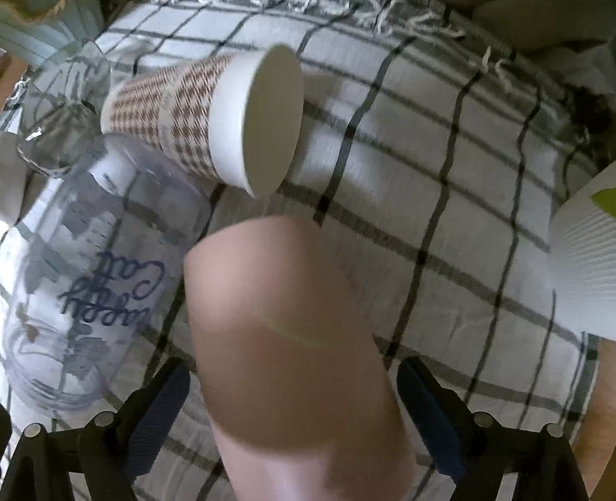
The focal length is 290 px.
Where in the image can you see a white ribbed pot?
[613,259]

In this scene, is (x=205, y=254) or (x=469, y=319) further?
(x=469, y=319)

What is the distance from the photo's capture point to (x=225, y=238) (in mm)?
91

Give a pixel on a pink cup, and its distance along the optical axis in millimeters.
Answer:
(288, 371), 73 millimeters

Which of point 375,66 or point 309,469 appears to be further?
point 375,66

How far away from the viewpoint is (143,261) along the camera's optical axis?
91mm

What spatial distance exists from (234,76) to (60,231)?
83mm

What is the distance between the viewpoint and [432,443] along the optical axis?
0.233 ft

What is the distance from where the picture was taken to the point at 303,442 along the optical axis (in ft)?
0.210

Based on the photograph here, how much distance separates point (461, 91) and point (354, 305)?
0.203 meters

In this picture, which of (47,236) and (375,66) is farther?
(375,66)

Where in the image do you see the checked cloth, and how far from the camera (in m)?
(451, 222), 0.156 m

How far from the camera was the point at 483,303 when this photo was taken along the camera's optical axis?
0.483 feet

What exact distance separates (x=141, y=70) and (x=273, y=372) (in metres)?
0.239

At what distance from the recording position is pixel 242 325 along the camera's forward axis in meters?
0.080

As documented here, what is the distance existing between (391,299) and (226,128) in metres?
0.113

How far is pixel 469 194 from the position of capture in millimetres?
162

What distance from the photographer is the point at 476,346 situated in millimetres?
142

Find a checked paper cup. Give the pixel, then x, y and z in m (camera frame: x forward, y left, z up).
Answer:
(214, 120), at (0.093, 0.033, 0.048)

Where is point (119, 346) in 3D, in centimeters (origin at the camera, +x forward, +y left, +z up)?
(9.4, 7.7, -3.8)

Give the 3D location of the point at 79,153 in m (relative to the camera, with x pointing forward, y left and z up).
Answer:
(0.141, 0.153, 0.072)
